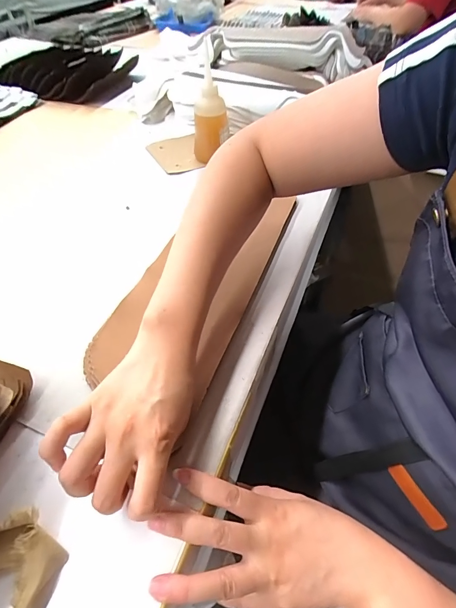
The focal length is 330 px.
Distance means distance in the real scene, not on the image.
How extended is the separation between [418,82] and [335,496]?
0.437 m

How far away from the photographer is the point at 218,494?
25.6 centimetres

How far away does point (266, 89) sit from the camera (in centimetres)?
62.5

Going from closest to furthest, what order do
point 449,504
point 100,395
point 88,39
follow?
point 100,395, point 449,504, point 88,39

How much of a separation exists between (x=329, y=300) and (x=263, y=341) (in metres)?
0.595

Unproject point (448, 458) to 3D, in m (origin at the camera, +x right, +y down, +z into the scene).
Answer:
(0.204, 0.143, 0.306)

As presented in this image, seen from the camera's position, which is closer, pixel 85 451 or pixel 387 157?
pixel 85 451

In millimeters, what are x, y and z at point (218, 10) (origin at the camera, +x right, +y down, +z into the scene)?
(-47, -1455, 1639)

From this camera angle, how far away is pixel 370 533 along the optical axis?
0.864 feet

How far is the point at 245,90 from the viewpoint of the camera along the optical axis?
2.069ft

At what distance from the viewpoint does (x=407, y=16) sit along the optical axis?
117.1 centimetres

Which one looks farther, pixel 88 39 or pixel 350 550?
pixel 88 39

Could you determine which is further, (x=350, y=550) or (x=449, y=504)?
(x=449, y=504)

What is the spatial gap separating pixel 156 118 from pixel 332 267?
1.788 feet

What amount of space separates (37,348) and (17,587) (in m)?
0.676

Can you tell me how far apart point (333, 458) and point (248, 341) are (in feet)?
0.642

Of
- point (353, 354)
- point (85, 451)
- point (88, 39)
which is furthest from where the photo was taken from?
point (88, 39)

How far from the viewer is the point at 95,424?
0.233m

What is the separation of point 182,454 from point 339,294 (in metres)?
0.704

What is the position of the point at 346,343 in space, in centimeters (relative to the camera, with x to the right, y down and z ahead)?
(18.4, 6.1, 51.5)

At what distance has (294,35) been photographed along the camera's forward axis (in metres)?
0.703

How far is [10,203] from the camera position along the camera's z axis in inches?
25.70

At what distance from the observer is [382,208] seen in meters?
0.755
